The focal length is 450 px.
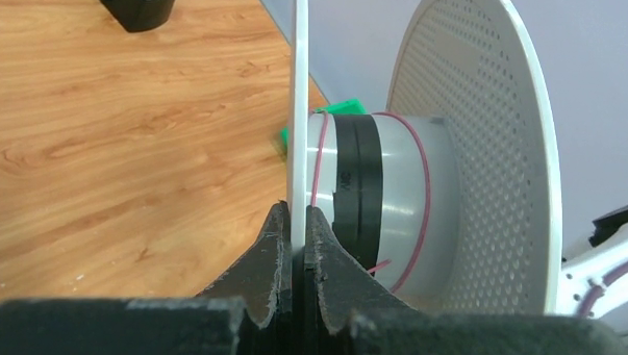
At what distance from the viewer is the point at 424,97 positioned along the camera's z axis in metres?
0.202

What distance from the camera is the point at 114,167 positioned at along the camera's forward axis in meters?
0.562

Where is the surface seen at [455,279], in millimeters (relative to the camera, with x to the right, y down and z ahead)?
(52, 38, 170)

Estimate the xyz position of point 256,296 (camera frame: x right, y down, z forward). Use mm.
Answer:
(-10, 20, 77)

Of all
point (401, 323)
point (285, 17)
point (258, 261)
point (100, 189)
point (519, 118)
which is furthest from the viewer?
point (285, 17)

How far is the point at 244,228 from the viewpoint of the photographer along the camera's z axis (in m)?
0.646

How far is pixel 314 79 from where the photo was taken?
0.952m

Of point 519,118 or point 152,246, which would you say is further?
point 152,246

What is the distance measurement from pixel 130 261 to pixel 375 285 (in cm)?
49.5

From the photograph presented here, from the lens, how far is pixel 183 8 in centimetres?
78.7

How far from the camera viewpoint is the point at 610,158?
739 millimetres

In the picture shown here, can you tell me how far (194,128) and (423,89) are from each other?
52.7cm

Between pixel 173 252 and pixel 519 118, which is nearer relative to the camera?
pixel 519 118

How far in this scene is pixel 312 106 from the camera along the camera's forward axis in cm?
89.5

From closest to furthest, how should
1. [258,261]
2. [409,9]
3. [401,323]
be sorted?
1. [401,323]
2. [258,261]
3. [409,9]

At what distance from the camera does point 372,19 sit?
0.909m

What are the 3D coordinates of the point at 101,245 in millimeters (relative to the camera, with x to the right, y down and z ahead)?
(-241, 77, 507)

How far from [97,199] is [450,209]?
0.472 metres

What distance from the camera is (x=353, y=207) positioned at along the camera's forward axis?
17.3 cm

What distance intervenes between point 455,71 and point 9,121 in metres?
0.524

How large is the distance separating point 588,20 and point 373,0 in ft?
1.257

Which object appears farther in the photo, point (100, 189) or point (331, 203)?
point (100, 189)

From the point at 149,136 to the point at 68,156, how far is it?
0.373 feet
